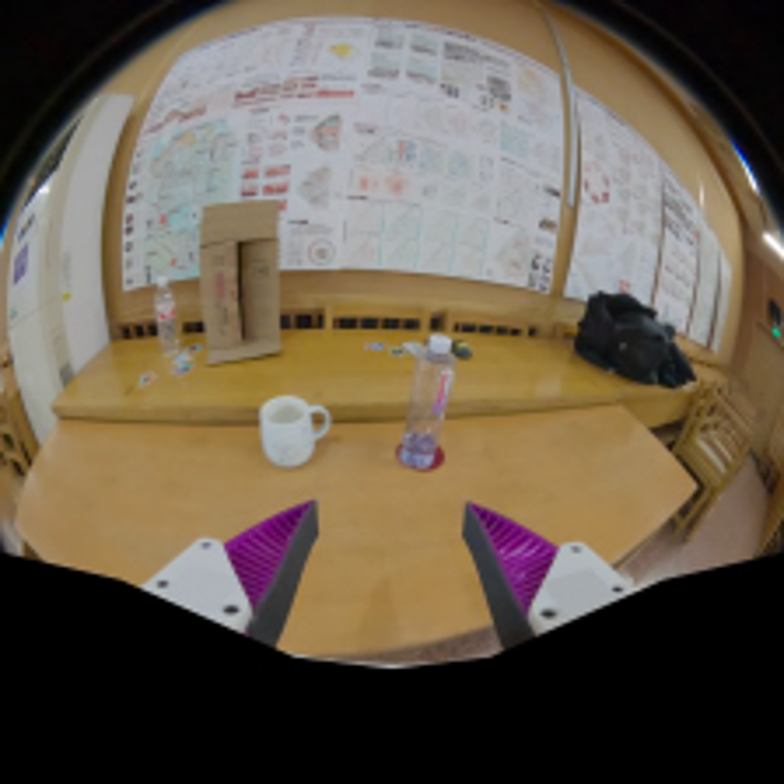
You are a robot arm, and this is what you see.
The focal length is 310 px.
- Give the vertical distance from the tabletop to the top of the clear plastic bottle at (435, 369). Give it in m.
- 0.231 m
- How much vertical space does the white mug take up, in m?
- 0.099 m
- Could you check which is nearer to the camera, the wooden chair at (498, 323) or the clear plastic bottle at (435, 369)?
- the clear plastic bottle
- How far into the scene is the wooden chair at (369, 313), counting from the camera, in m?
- 1.006 m
